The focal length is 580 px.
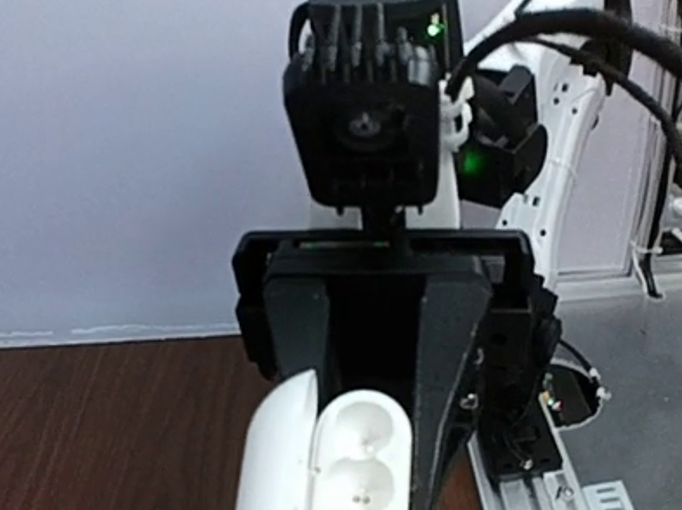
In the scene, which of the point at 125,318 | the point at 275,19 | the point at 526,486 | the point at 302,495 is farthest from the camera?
the point at 125,318

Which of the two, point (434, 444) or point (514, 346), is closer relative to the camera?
point (434, 444)

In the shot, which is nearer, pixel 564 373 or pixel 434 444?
pixel 434 444

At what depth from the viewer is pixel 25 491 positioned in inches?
18.88

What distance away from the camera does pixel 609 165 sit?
65.2cm

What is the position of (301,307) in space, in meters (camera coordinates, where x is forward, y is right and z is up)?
(0.170, -0.012, -0.015)

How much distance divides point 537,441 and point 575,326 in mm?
196

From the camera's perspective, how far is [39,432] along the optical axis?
55.1 cm

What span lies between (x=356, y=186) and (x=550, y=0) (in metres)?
0.317

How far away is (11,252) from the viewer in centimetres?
69.1

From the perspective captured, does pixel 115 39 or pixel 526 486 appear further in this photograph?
pixel 115 39

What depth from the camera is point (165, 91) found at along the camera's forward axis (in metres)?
0.598

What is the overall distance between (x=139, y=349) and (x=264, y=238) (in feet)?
1.743

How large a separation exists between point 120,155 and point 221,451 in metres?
0.349

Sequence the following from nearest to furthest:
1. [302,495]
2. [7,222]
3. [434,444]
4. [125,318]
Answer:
[302,495], [434,444], [7,222], [125,318]

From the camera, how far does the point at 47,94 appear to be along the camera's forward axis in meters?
0.593

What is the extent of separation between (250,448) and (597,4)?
41.3cm

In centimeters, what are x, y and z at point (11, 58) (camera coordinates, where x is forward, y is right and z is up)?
(56.9, -37.3, 22.8)

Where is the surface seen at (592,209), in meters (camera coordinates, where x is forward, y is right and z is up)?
(0.681, 0.312, 0.059)

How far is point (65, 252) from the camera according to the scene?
69.1cm

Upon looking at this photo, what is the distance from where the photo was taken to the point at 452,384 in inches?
5.86

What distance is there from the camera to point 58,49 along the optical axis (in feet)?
1.863

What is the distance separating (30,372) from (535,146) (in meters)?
0.630
